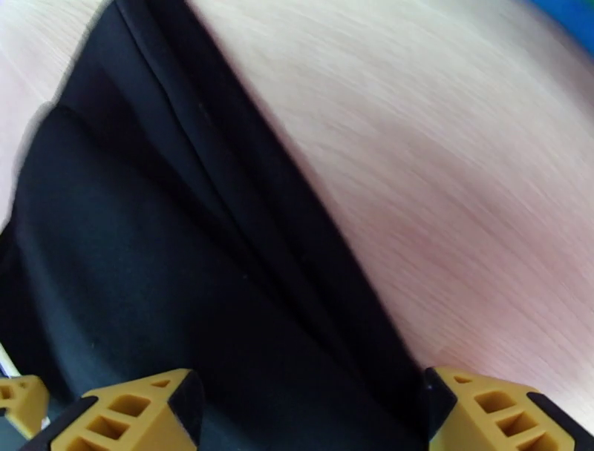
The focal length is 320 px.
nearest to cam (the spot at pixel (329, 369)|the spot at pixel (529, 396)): spot at pixel (529, 396)
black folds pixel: (185, 259)
